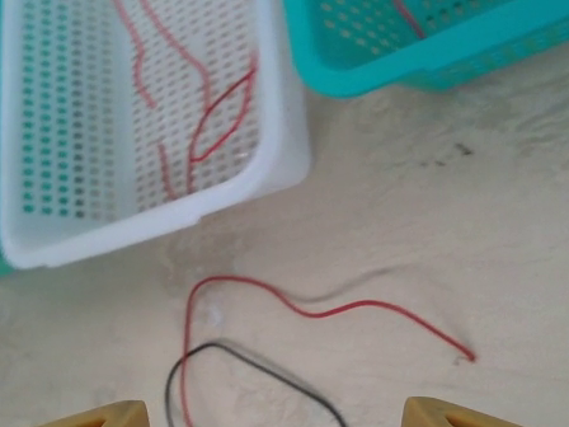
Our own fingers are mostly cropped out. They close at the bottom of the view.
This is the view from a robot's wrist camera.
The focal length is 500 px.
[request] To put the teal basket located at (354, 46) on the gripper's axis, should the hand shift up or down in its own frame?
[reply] The gripper should go up.
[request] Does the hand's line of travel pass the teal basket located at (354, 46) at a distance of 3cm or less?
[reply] no
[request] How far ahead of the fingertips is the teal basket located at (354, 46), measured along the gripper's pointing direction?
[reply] About 22.4cm.
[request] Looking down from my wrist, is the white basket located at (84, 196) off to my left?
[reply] yes
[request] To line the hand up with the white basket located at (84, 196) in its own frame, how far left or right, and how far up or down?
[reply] You'd move 16.7cm to the left and 8.8cm down.
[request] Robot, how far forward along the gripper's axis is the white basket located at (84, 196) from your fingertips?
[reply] It's 33.3cm.
